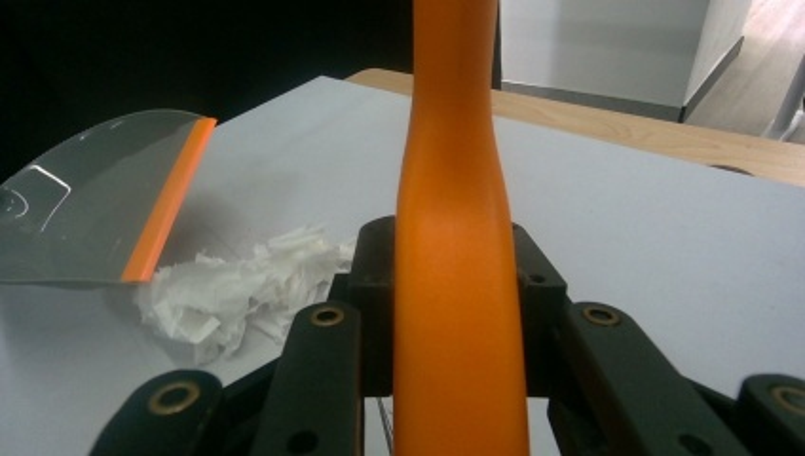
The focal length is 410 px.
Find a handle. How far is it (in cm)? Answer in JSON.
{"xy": [456, 285], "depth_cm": 7.4}
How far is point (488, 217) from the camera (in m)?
0.080
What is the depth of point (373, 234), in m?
0.098
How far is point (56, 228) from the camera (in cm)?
31.3
